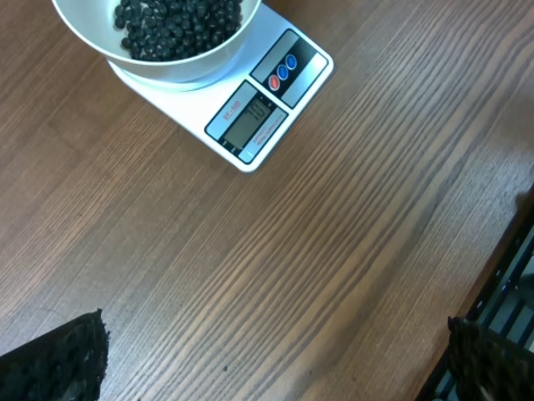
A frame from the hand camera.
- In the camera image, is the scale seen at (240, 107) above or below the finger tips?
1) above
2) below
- 1) above
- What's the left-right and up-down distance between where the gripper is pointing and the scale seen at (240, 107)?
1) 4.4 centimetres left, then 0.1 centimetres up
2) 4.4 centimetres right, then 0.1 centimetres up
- 1) 4.4 centimetres left, then 0.1 centimetres up
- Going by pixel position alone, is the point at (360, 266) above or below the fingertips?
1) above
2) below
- 1) above
